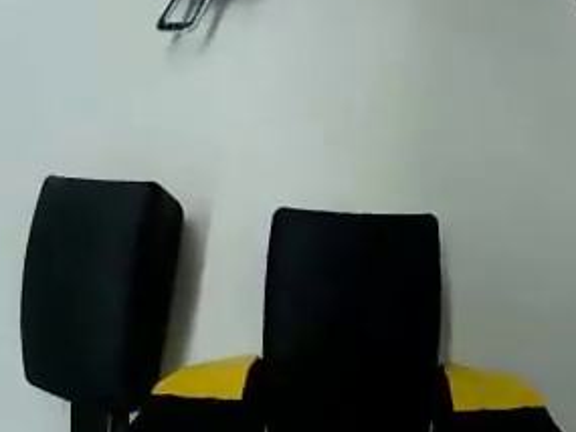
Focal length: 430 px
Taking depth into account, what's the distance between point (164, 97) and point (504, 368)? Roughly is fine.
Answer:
Best guess: 7 in.
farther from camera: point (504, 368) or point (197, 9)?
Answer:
Point (197, 9), it's more distant.
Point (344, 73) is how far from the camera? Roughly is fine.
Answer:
It's 7 in away.
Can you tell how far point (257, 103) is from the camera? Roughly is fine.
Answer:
That's 7 in.
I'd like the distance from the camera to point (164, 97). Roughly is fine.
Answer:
Somewhere near 7 in.
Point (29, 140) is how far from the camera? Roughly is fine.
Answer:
It's about 7 in away.
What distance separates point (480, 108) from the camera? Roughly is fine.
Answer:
Its depth is about 7 in.
